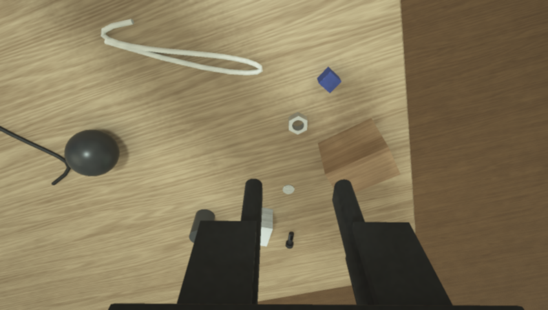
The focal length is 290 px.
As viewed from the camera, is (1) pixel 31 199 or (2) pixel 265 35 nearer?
(2) pixel 265 35

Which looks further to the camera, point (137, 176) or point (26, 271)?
point (26, 271)

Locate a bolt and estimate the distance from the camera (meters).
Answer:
[290,240], 0.554 meters

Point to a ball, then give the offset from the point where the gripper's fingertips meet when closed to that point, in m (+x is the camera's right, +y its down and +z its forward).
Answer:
(92,152), offset (-0.249, -0.016, 0.277)

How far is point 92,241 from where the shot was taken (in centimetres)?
57.5

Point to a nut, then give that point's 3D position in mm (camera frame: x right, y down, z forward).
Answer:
(300, 128), at (38, -39, 422)

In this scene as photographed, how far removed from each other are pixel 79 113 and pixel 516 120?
1582 mm

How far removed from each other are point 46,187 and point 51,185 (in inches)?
0.45

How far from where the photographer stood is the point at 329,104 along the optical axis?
0.410 metres

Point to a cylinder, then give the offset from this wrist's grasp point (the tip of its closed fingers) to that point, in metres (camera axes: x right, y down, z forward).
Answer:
[198,217], offset (-0.140, 0.095, 0.399)

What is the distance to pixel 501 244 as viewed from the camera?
5.686 feet

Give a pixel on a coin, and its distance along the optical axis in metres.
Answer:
(288, 188), 0.495 metres

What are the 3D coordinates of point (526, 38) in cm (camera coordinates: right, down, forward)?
(92.9, -43.0, 107.9)

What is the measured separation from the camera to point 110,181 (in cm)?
48.9

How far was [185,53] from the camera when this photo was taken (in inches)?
14.38

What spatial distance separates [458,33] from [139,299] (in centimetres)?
132.0

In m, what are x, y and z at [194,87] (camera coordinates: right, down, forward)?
(-0.108, -0.091, 0.396)

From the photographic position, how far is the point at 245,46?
14.39 inches

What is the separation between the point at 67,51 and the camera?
369mm

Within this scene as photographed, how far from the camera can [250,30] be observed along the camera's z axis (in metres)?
0.355

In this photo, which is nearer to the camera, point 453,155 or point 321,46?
point 321,46

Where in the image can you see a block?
(358,157)

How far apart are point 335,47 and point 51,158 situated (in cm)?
46.1
